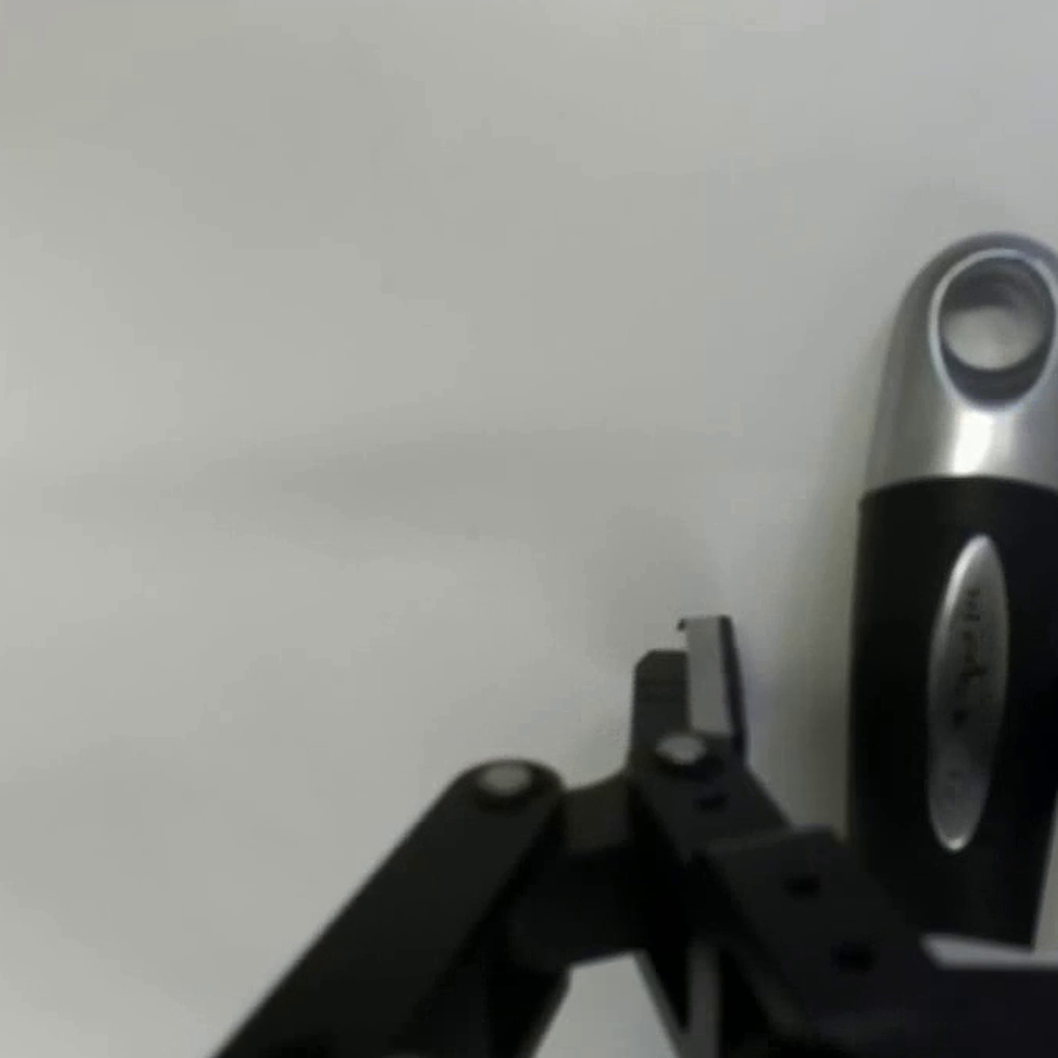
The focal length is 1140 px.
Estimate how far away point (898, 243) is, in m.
0.167
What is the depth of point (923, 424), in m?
0.152
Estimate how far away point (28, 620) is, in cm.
18.8
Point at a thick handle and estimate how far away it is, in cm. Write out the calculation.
Pixel: (974, 543)
Opposite edges: (852, 698), (1035, 713)
Span in the image = √((1035 - 852)² + (713 - 698)²) = 184 px
Real span ≈ 2.4 cm
Depth = focal length × real span / span in the image = 1140 × 2.4 / 184 = 14.9 cm
